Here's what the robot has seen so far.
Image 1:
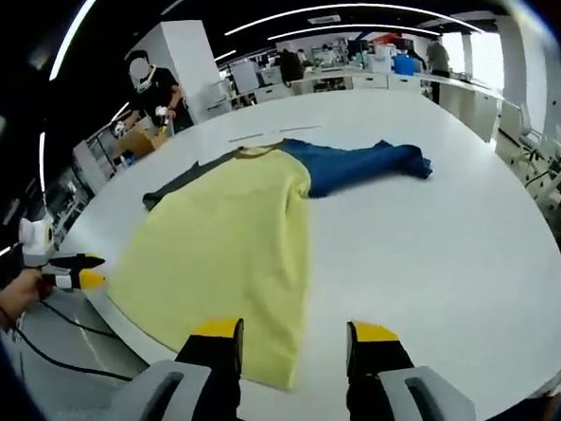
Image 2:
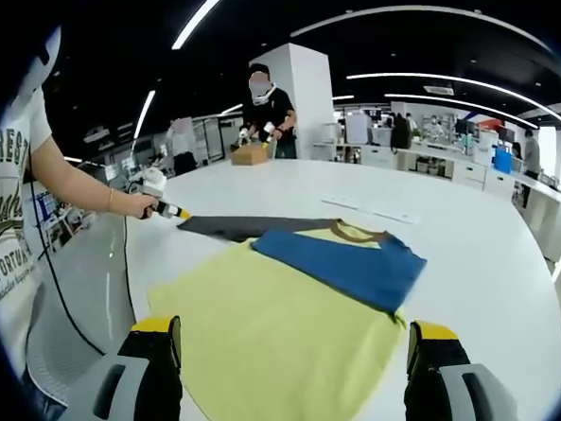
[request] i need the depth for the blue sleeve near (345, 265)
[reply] Looks like 0.315 meters.
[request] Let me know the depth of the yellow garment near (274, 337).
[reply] Roughly 0.210 meters from the viewpoint.
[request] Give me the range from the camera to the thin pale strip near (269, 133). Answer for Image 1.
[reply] Close to 0.536 meters.
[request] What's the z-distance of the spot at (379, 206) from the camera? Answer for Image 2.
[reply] Around 0.528 meters.
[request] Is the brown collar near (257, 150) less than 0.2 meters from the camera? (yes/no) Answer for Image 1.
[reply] No.
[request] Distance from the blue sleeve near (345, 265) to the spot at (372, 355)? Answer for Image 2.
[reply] Around 0.168 meters.
